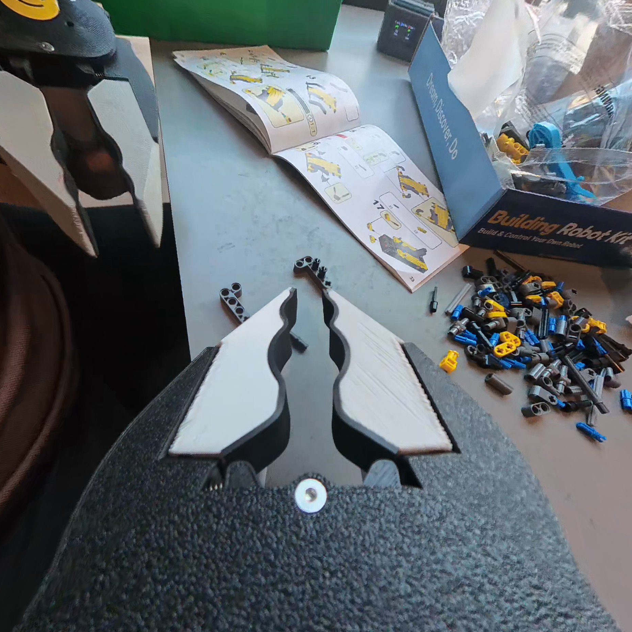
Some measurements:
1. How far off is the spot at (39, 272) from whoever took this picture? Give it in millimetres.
Approx. 226 mm
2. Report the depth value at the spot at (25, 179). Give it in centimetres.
Approx. 13.9 cm
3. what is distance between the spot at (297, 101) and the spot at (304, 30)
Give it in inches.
Approx. 7.3 in
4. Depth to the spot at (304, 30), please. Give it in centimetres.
Approx. 36.1 cm
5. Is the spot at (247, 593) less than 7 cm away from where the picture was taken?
Yes
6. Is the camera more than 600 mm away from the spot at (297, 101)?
No
